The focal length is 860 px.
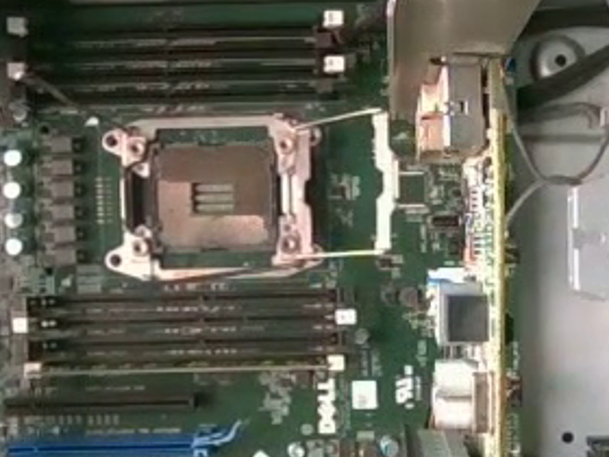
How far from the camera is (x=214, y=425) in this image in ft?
1.335

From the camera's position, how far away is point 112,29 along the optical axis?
42.4 centimetres

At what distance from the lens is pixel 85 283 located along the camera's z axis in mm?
419

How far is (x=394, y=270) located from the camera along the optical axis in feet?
1.327

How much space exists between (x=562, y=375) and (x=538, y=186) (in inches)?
3.91

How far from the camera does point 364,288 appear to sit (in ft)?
1.329

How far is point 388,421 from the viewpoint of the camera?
40.0cm

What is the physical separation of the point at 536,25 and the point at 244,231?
17.5 centimetres

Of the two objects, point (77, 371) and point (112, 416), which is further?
point (112, 416)

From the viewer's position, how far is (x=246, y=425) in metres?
0.406

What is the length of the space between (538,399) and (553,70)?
0.162 metres

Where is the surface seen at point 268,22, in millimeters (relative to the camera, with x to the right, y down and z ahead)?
(-15, -95, 416)

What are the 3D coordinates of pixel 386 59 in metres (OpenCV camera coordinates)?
(0.039, -0.079, 0.412)

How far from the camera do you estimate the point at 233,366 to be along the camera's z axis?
14.82 inches

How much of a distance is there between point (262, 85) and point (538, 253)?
6.07 inches

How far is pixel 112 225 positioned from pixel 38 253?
38mm

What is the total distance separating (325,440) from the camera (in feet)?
1.321

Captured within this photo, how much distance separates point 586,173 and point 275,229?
0.476 ft

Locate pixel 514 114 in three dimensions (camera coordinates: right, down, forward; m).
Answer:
(0.099, -0.053, 0.400)
